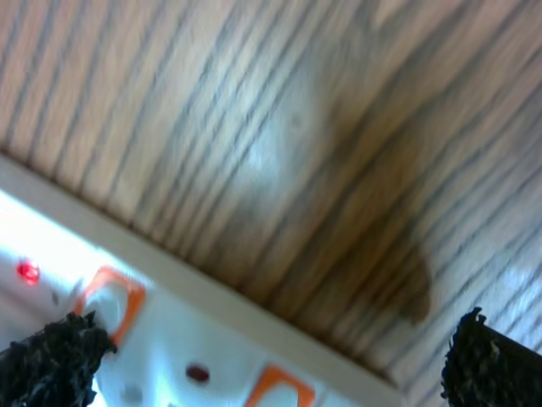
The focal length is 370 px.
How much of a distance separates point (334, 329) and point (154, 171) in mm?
75

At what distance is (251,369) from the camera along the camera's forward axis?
9.9cm

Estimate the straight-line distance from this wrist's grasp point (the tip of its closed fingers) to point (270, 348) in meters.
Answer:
0.008

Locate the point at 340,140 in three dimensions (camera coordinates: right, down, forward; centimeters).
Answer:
(1.9, -1.7, 10.1)

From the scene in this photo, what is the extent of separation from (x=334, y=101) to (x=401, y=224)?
0.129 ft

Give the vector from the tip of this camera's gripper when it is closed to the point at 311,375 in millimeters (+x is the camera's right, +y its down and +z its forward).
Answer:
(10, 12, 4)

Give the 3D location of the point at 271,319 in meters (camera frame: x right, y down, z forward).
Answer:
(0.000, 0.036, 0.113)

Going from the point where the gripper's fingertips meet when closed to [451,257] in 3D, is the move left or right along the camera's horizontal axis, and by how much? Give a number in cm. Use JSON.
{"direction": "right", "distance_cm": 5.0}

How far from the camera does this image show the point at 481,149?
3.75 inches

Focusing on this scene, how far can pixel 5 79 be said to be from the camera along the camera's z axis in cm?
11.5

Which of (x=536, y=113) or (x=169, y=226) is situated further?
(x=169, y=226)

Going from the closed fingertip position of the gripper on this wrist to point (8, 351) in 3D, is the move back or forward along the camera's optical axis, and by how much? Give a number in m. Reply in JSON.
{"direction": "back", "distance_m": 0.025}

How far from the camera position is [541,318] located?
10.3cm

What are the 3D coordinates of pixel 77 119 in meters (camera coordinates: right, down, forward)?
(-0.060, -0.026, 0.114)

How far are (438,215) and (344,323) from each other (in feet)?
0.14

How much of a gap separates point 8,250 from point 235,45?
8.4 centimetres

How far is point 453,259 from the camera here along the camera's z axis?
10.3 cm

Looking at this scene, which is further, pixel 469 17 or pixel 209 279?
pixel 209 279

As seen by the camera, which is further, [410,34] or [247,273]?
[247,273]

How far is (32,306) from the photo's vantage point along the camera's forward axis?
99 mm

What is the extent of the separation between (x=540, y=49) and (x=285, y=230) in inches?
3.15

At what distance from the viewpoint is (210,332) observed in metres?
0.10

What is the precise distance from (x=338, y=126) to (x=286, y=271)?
0.152ft

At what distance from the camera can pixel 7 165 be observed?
0.12 meters

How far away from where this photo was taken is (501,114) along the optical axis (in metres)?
0.09
